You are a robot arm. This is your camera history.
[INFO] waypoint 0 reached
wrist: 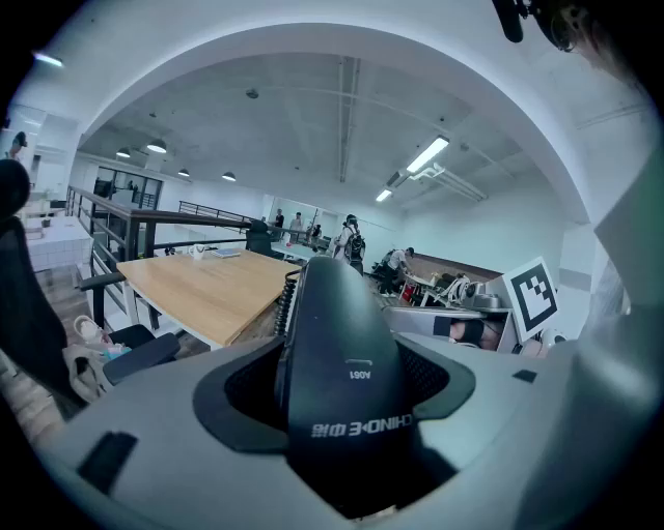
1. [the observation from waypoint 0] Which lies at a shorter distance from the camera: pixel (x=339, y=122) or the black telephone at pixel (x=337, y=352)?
The black telephone at pixel (x=337, y=352)
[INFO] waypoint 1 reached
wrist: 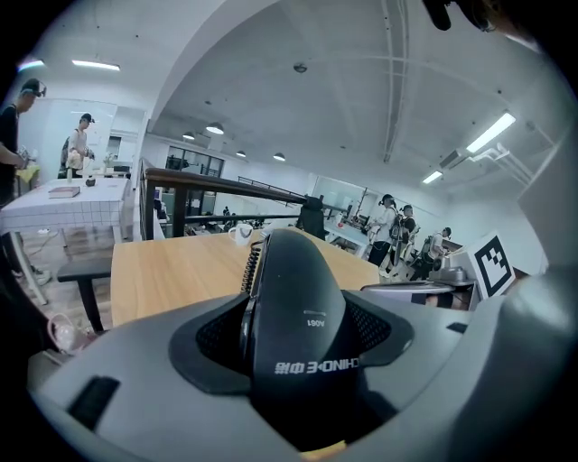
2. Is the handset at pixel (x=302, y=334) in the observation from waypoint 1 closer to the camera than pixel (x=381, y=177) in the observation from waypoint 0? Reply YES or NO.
YES
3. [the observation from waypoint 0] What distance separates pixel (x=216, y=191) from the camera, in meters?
Roughly 5.03 meters
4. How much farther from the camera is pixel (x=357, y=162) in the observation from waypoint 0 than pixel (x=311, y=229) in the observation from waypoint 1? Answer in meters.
2.52 meters
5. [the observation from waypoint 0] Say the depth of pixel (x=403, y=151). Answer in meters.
Roughly 2.90 meters
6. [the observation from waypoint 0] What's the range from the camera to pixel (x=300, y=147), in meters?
Roughly 3.88 meters
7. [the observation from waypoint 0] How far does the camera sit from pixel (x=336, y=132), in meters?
Roughly 2.93 meters
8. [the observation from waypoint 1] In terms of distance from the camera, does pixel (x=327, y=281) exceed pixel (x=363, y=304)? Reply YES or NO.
YES
